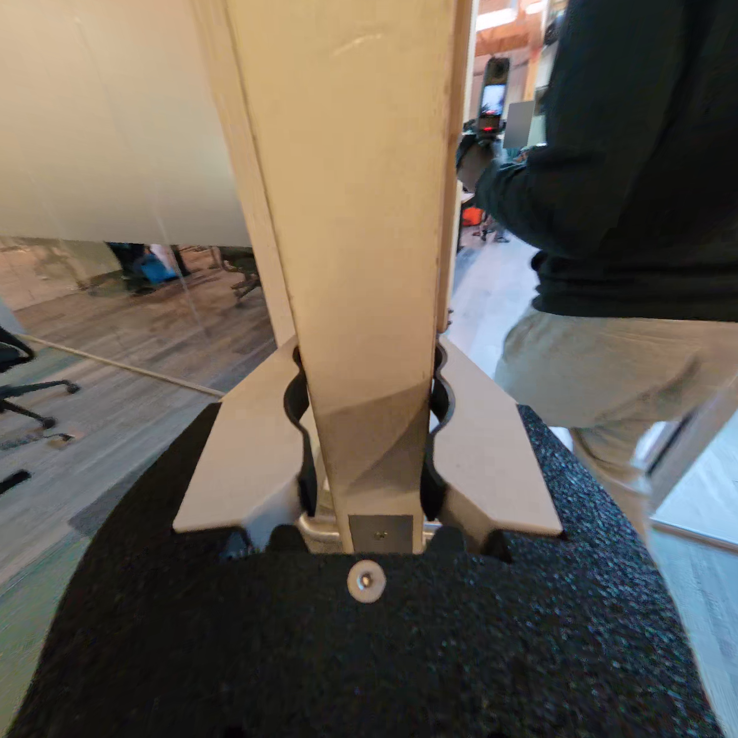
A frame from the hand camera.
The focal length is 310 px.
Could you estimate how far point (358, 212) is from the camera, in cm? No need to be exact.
It's roughly 8 cm from the lens.
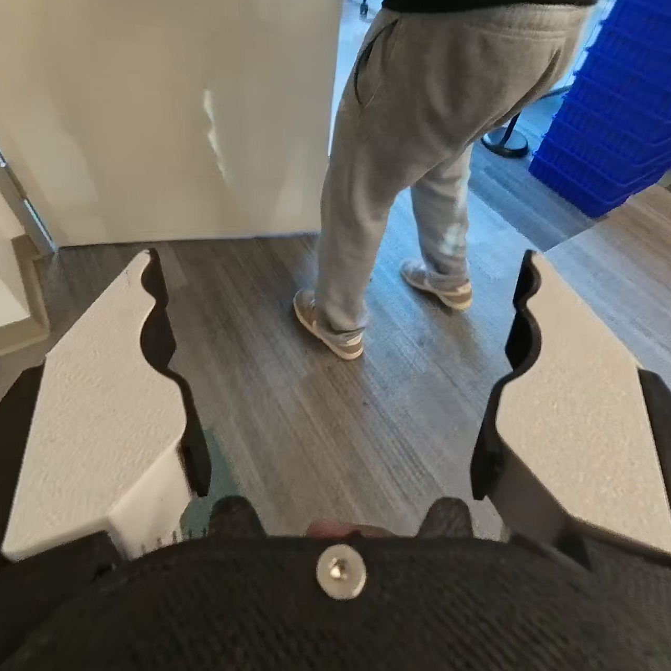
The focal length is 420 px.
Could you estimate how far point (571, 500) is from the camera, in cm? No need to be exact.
It's roughly 6 cm from the lens.
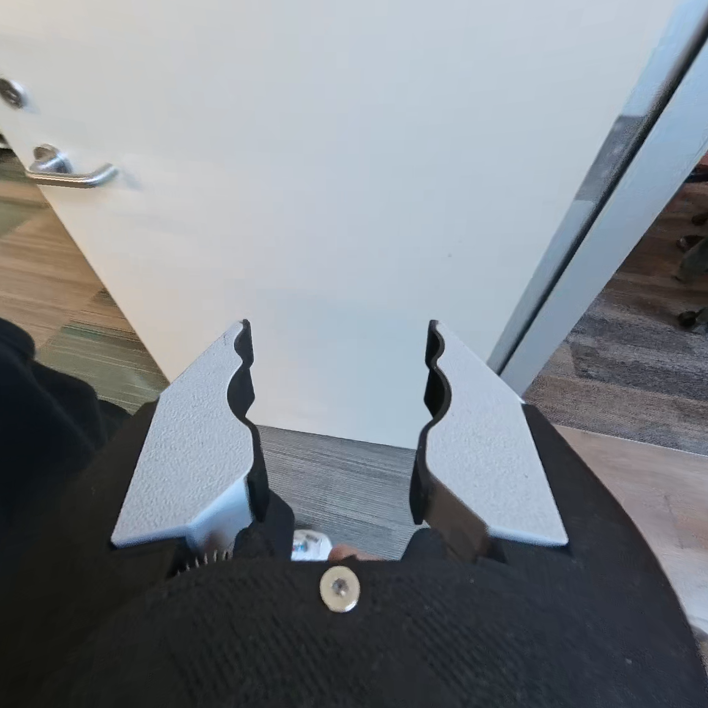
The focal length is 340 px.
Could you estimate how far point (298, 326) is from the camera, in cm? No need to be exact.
It's roughly 77 cm from the lens.
